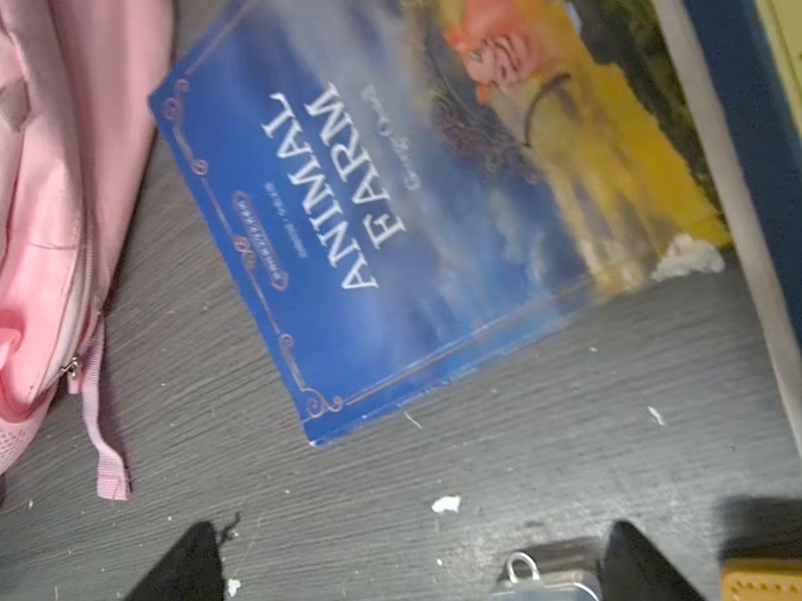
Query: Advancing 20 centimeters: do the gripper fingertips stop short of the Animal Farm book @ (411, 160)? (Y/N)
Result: N
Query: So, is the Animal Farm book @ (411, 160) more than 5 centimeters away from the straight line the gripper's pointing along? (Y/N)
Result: N
